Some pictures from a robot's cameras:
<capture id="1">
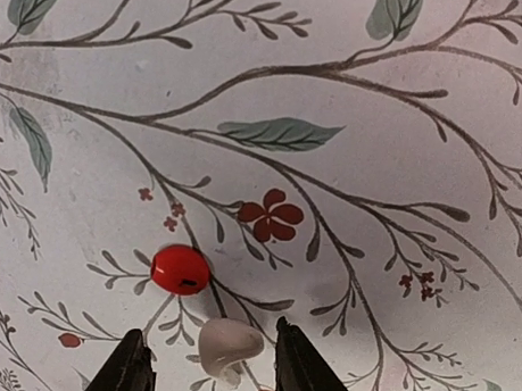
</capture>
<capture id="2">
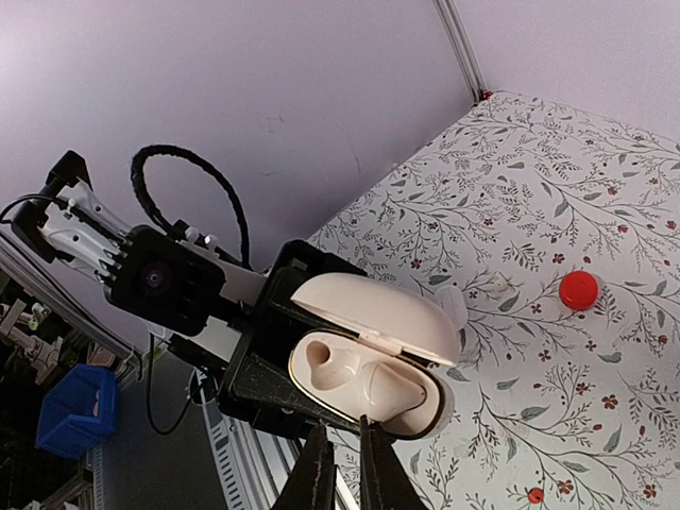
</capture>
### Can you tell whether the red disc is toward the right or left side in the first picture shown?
left

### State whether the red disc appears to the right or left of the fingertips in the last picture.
right

